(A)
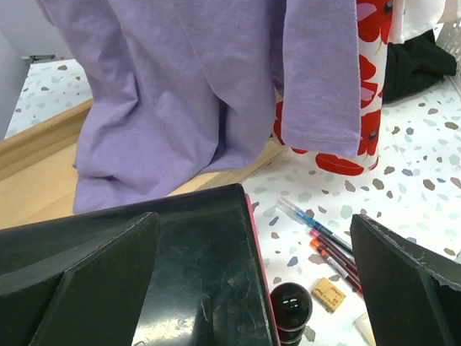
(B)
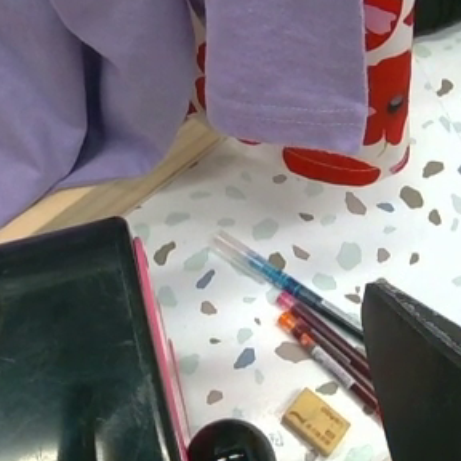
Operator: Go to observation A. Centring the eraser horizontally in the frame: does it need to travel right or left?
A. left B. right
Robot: A
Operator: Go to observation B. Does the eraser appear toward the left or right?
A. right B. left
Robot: A
